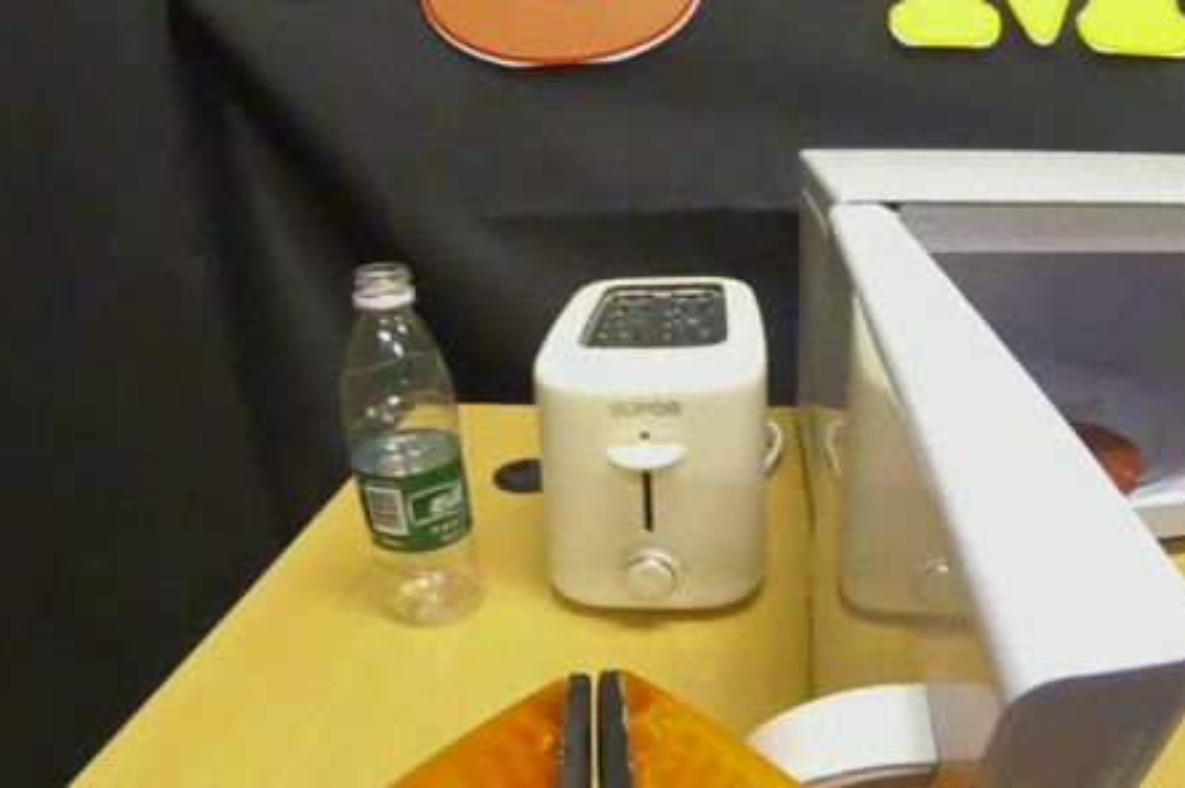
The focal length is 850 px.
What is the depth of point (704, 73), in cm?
73.2
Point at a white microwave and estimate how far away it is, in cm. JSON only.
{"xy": [1178, 315], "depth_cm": 52.0}
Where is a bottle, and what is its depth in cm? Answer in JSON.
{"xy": [398, 382], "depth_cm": 40.0}
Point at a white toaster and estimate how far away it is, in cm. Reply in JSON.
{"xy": [659, 347], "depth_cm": 43.3}
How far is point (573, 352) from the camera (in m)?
0.430
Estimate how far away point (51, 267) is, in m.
0.601
